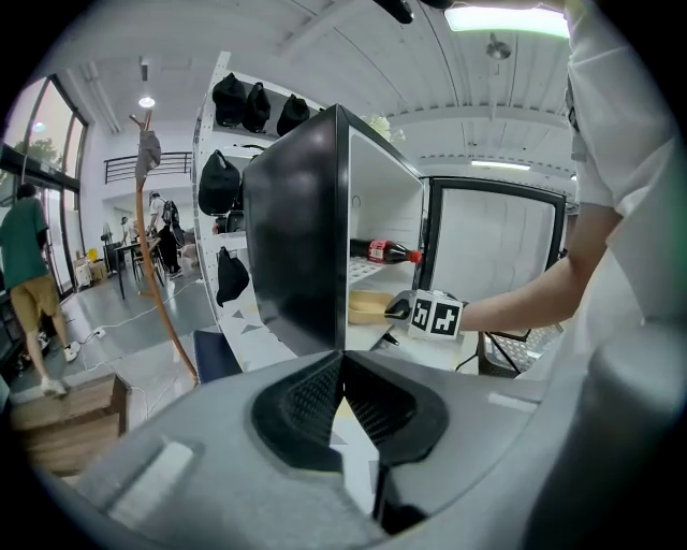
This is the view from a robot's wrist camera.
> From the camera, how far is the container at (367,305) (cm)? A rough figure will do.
around 51 cm
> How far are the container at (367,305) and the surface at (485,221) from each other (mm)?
around 439 mm
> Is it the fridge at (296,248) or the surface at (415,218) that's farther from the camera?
the surface at (415,218)
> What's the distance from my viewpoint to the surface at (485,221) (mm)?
around 362 mm
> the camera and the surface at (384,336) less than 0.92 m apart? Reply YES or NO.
YES
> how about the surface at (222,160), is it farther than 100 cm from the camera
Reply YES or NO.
NO
